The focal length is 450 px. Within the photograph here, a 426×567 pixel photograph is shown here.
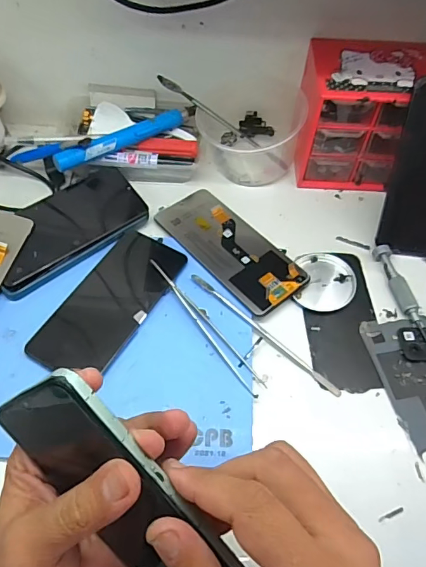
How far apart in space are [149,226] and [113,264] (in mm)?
234

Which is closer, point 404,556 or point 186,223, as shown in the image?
point 404,556

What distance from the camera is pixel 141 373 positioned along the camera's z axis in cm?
38.0

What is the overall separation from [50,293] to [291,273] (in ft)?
0.76

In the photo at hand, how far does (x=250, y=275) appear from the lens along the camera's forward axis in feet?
1.43

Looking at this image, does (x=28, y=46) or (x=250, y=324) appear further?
(x=28, y=46)

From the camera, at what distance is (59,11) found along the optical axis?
488 millimetres

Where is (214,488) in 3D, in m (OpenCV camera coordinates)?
(0.001, 0.090, 0.196)

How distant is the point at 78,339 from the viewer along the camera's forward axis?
2.181 ft

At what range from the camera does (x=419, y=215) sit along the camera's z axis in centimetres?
45.4

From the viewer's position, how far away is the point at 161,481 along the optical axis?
20.7cm

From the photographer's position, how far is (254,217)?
491mm

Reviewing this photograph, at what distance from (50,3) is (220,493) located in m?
0.52

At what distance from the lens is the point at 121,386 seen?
371 millimetres

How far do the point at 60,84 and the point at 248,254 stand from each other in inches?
12.35

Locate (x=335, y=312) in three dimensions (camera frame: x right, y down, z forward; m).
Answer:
(0.116, 0.028, 0.423)

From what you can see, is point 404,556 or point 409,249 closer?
point 404,556

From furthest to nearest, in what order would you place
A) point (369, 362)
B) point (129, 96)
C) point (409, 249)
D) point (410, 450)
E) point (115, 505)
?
point (129, 96)
point (409, 249)
point (369, 362)
point (410, 450)
point (115, 505)

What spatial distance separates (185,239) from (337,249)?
16.0 centimetres

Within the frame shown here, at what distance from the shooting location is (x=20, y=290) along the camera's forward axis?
41.5 centimetres

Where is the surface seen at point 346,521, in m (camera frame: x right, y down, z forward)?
(0.059, 0.105, 0.197)

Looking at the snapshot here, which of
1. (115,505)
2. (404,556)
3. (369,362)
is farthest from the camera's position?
(369,362)

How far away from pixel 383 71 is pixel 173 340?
336mm
